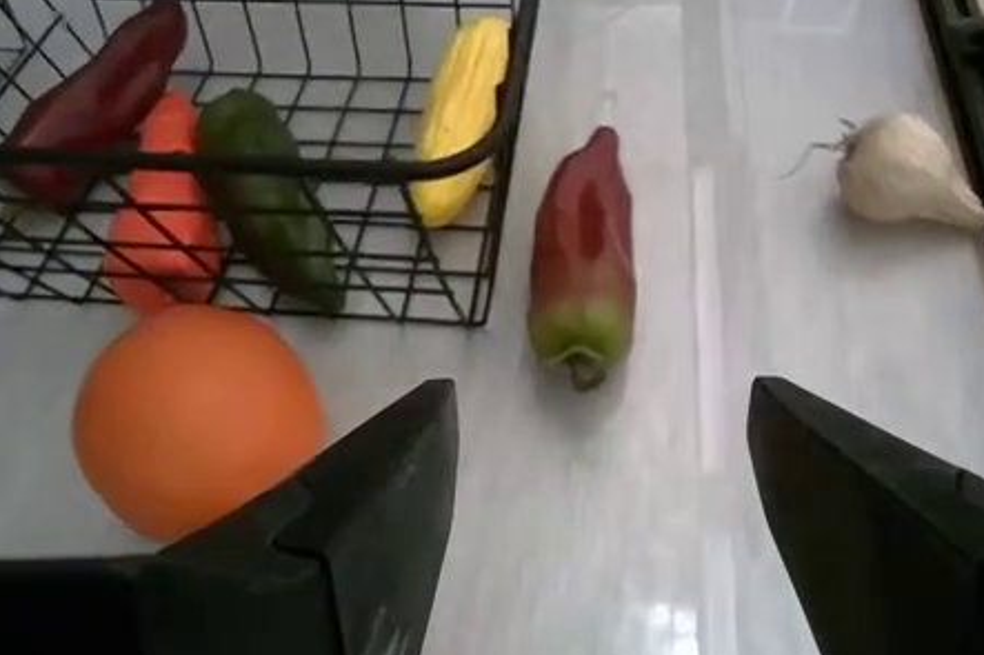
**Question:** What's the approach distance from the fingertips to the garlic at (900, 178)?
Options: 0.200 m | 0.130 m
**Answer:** 0.200 m

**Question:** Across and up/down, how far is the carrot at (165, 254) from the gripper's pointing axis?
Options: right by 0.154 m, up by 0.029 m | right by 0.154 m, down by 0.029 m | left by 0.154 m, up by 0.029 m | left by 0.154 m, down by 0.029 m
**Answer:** left by 0.154 m, down by 0.029 m

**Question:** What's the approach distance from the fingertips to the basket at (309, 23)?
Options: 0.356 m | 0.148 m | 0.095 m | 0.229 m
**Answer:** 0.356 m

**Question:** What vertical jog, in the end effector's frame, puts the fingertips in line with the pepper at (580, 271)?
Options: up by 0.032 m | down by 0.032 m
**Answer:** down by 0.032 m

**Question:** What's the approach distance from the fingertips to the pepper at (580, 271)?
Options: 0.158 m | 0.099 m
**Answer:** 0.158 m

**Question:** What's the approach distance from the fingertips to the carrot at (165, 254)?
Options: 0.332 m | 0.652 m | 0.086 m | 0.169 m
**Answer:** 0.169 m

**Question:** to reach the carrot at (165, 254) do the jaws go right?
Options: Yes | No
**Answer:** No

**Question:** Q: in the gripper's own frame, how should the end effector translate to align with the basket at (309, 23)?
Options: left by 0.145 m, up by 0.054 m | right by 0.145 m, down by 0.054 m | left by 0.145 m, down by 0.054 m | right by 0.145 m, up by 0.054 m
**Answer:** left by 0.145 m, up by 0.054 m

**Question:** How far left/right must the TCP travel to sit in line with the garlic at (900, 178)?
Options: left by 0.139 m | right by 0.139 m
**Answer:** right by 0.139 m

